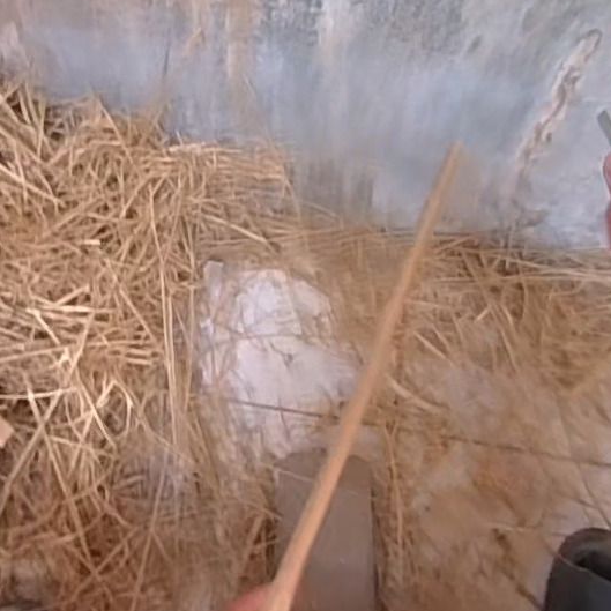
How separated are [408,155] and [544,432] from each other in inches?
15.26

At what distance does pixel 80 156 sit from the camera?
0.855m

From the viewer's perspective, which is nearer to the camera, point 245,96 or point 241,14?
point 241,14

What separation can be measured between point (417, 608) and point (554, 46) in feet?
2.044

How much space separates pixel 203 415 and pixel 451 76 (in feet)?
1.686

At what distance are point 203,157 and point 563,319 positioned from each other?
52.3 centimetres

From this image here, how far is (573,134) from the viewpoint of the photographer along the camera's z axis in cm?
84.6

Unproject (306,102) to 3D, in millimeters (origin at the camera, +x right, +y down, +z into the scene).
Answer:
(1, -256, 858)

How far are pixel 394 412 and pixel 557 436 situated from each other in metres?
0.201

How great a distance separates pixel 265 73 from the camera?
0.822m

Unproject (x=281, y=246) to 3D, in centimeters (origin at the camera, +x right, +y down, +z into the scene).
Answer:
(-3.8, -9.1, 105.4)

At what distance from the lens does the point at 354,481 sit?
2.713 feet

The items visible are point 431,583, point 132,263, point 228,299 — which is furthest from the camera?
point 228,299

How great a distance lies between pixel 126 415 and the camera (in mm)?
862

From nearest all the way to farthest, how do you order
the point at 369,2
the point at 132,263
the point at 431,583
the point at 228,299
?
1. the point at 369,2
2. the point at 431,583
3. the point at 132,263
4. the point at 228,299

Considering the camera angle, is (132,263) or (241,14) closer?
(241,14)

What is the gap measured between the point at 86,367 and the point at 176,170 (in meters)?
0.289

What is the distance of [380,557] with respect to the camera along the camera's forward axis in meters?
0.846

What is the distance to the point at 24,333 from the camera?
80.1 centimetres

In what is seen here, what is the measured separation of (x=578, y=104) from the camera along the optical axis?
801mm

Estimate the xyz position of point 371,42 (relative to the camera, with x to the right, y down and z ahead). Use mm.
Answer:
(74, -296, 763)

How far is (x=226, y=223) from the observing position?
3.354 ft
